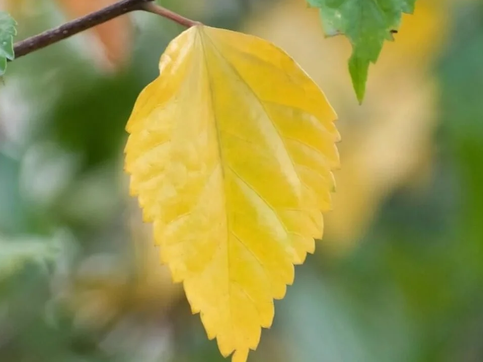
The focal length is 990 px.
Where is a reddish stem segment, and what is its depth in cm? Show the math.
Location: (169, 14)
Edges: (142, 4), (199, 24)
Span in the image = √((199 − 142)² + (24 − 4)²) = 60 px
Actual span ≈ 1.4 cm
Distance from the camera = focal length × actual span ÷ span in the image = 990 × 1.4 ÷ 60 = 23.1 cm
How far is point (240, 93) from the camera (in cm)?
23.6
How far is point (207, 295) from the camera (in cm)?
22.3
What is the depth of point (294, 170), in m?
0.230
